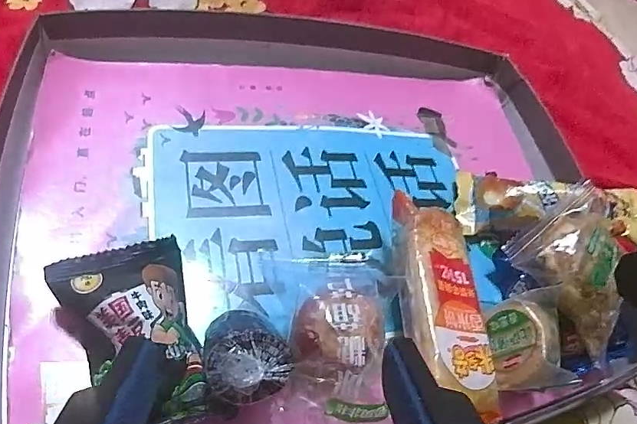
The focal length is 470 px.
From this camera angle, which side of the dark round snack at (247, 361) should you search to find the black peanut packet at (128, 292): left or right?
left

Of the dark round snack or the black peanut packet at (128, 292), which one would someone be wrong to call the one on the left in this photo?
the dark round snack

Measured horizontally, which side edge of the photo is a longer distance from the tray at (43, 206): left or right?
right

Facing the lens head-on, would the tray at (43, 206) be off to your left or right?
right

